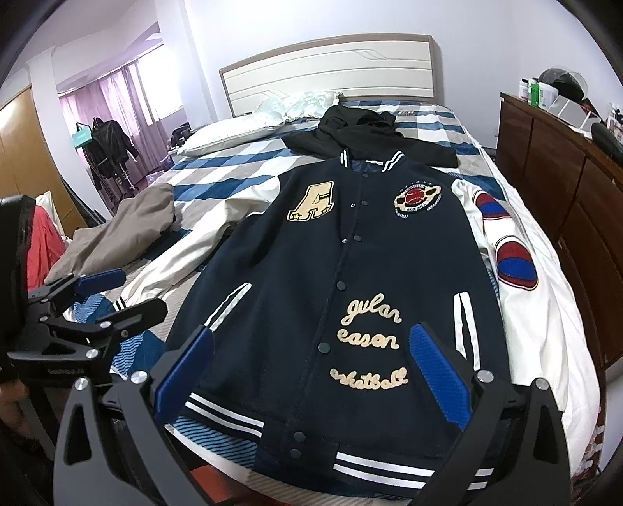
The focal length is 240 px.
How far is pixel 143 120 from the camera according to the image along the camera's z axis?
9.710ft

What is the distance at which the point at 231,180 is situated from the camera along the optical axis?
33.21 inches

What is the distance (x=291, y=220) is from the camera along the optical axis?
502 millimetres

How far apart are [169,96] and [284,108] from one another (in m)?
3.220

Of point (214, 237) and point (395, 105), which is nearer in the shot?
point (214, 237)

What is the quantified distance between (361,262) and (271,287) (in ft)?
0.486

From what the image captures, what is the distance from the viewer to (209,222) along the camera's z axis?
1.652ft

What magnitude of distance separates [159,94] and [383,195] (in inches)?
183.01

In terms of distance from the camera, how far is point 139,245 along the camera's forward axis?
51.9cm

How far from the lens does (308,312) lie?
0.326 meters

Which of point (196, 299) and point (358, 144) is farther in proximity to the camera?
point (358, 144)

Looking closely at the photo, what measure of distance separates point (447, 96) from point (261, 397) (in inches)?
84.77

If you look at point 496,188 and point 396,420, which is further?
point 496,188

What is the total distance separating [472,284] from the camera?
10.66 inches

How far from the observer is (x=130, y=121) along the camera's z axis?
2747 mm

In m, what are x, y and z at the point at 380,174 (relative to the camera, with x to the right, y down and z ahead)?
(0.165, -0.214, 0.545)

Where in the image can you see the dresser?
(565, 195)

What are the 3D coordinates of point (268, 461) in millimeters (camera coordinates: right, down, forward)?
(-54, 238, 208)

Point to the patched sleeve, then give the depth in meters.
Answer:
(518, 280), 0.262 meters
